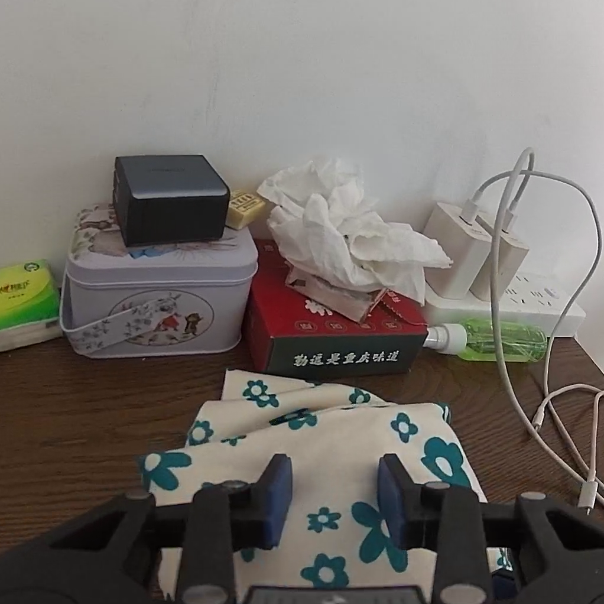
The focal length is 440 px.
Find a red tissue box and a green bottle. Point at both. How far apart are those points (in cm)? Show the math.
Red tissue box: at (336, 338), depth ≈ 24.9 cm
Green bottle: at (502, 341), depth ≈ 31.7 cm
Difference across the image ≈ 12.5 cm
Depth difference = 31.7 − 24.9 = 6.8 cm
Distance = √(difference across the image² + depth difference²) = √(12.5² + 6.8²) = 14.2 cm
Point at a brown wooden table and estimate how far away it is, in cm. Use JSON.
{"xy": [11, 409], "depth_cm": 18.2}
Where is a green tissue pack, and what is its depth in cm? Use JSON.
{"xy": [20, 306], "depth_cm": 20.7}
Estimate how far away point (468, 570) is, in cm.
6.6
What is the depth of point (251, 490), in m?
0.108
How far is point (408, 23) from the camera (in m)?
0.212
